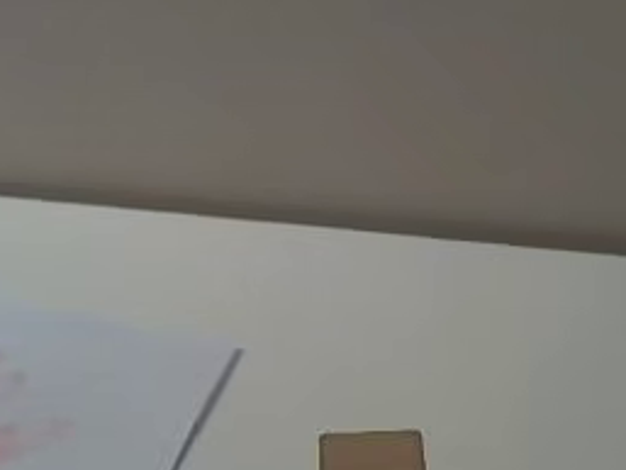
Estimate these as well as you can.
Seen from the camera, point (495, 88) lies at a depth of sixteen inches.
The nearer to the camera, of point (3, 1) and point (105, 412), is point (105, 412).
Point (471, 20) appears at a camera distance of fifteen inches.
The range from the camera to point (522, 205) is seventeen inches.
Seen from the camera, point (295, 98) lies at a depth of sixteen inches.
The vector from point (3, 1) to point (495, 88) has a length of eight inches.
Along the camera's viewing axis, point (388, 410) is fourteen inches out.
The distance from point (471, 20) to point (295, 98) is three inches.
